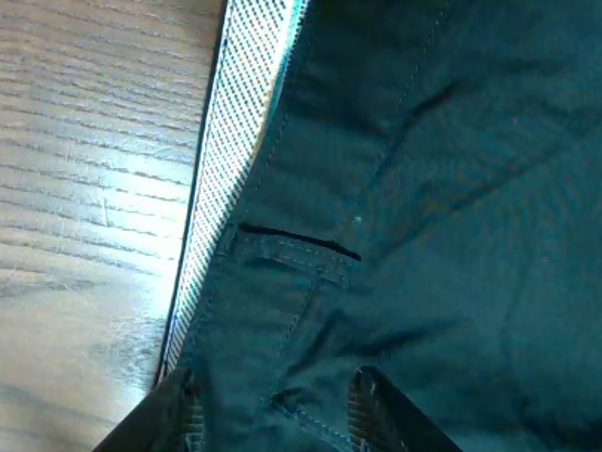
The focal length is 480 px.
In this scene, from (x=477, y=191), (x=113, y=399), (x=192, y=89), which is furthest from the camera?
(x=113, y=399)

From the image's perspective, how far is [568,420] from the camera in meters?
0.217

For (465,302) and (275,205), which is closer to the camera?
(275,205)

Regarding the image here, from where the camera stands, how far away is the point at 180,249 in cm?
17.4

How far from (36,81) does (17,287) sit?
0.078 metres

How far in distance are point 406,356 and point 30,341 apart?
0.150m

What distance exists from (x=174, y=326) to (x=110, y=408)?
0.054 meters

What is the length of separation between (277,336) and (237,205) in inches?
2.16

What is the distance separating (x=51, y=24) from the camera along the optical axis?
0.140 metres

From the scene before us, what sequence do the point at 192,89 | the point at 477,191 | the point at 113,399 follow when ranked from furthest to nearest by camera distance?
the point at 113,399 → the point at 477,191 → the point at 192,89

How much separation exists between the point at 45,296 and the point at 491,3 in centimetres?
18.5

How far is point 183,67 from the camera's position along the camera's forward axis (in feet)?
0.488

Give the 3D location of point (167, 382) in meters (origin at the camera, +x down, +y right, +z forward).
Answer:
(0.027, -0.023, 0.082)

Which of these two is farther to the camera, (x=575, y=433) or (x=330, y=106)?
(x=575, y=433)

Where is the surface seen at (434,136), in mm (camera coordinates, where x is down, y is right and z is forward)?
(-31, 45, 166)

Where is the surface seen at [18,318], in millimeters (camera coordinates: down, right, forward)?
(36, -109, 180)

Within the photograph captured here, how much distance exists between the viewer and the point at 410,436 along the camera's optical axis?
68 millimetres

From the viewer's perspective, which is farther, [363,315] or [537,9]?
[363,315]

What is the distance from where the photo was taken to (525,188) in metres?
0.178

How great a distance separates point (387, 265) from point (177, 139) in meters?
0.088

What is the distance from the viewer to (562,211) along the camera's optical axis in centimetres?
18.3

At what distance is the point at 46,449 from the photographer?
0.208 meters

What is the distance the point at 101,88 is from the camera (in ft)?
0.487
